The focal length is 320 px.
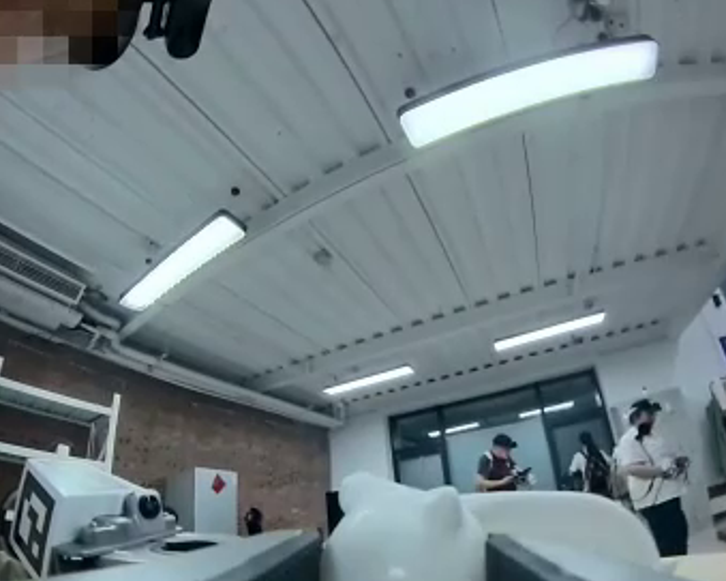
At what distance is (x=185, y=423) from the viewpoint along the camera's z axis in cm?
326.9

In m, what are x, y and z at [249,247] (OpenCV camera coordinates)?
(-0.731, -0.290, 2.120)

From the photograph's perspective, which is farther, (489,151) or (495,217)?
(495,217)

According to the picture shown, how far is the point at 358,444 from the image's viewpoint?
4973mm

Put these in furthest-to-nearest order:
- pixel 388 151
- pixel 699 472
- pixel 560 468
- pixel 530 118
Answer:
pixel 560 468 → pixel 699 472 → pixel 388 151 → pixel 530 118

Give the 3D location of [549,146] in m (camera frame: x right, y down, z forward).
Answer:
(1.126, -0.959, 1.844)

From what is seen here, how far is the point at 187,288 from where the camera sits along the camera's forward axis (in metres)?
2.418

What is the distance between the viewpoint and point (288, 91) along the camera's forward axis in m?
1.607

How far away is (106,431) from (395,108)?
3358mm

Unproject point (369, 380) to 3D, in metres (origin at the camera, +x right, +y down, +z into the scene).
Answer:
(0.064, 1.052, 3.707)

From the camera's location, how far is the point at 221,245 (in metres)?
1.891

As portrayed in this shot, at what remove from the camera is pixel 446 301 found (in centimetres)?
320.9

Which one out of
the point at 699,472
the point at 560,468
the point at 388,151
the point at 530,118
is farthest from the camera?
the point at 560,468

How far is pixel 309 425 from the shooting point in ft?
16.440

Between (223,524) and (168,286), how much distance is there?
224.3 centimetres

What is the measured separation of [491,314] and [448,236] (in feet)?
3.537

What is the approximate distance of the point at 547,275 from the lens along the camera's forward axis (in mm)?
2884

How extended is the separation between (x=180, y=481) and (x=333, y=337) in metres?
2.174

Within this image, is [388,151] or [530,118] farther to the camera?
[388,151]

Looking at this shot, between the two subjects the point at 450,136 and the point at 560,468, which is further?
the point at 560,468

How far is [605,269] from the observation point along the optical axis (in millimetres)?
2766

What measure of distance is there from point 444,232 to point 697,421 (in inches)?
166.20

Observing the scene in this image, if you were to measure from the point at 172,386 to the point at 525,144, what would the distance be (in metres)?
3.991
